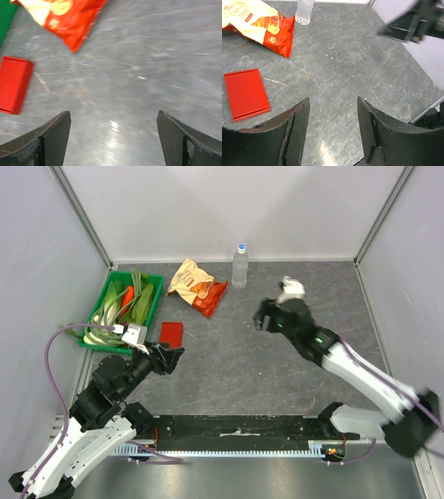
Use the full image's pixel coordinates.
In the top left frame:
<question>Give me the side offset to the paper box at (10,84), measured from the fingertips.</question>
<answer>Close to 24.0 cm to the left.</answer>
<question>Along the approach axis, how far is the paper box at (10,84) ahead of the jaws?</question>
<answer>About 21.2 cm, forward only.</answer>
